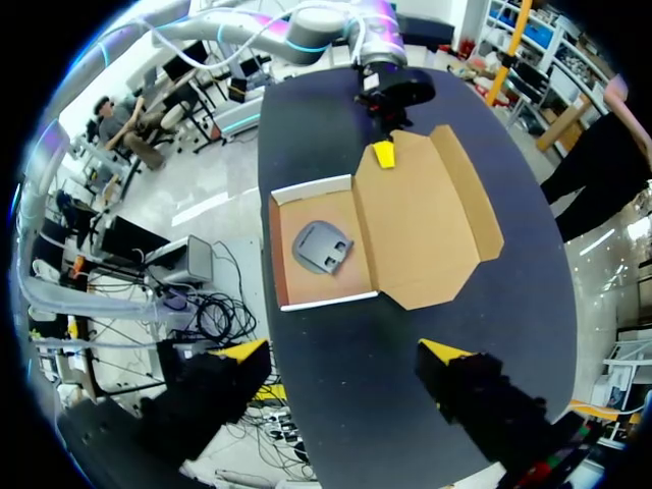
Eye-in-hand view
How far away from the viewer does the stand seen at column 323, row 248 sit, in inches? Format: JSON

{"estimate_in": 13.2}

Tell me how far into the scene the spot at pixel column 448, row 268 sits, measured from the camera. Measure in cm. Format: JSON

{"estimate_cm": 26.1}

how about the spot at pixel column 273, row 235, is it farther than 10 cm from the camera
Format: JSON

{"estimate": true}

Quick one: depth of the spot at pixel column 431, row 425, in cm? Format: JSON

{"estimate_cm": 26.9}

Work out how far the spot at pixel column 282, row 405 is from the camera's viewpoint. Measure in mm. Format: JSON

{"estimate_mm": 962}

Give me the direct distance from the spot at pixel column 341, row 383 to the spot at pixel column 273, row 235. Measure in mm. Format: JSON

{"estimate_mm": 265}

